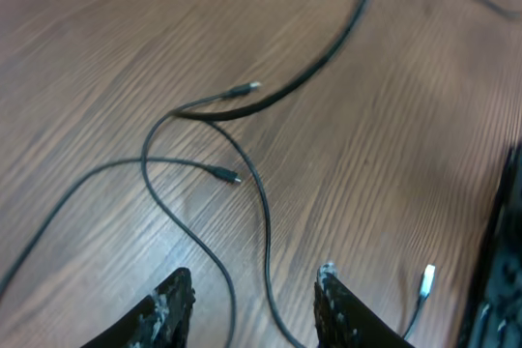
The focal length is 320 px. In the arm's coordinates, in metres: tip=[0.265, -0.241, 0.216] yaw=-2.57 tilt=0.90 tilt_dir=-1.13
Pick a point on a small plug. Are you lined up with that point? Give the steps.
Small plug: at (225, 174)
Going straight down, the gripper lands at: (217, 308)
Offset right in the picture ~ 0.000 m
Offset up in the picture ~ 0.135 m
Picture right, in the arm's axes = (cos(yaw), sin(yaw)) = (cos(-2.57), sin(-2.57)) = (-0.841, -0.541)
Picture up, in the arm's axes = (-sin(yaw), cos(yaw)) = (0.541, -0.841)
Move = offset right * picture right + offset up * picture up = 0.000 * (-0.841, -0.541) + 0.135 * (0.541, -0.841) = (0.073, -0.114) m
Goal = tip + move = (0.265, -0.241) + (0.073, -0.114) = (0.338, -0.355) m
Length of the move = sqrt(0.073**2 + (-0.114)**2) = 0.135 m
Lined up (within 0.02 m)? 0.135 >= 0.02, so no
